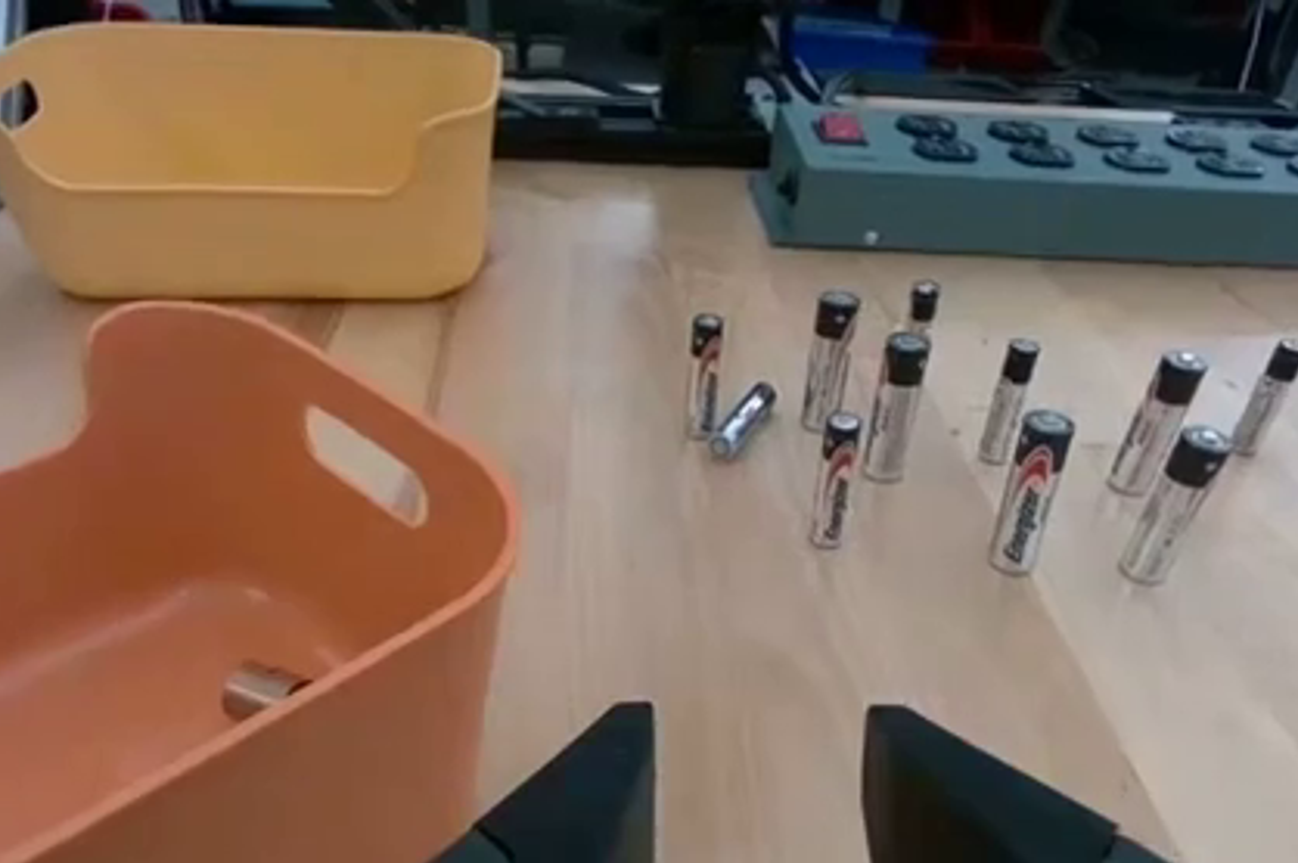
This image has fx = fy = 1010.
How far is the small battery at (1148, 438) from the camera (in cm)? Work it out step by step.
Physical span ≈ 5.1 cm
Edge pixels: (1125, 491), (1188, 352)
Span in the image = √((1188 − 1125)² + (491 − 352)²) = 153 px
Distance = focal length × physical span / span in the image = 1010 × 5.1 / 153 = 33.7 cm
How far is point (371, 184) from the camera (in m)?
0.481
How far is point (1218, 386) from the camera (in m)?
0.416
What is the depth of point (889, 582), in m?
0.301
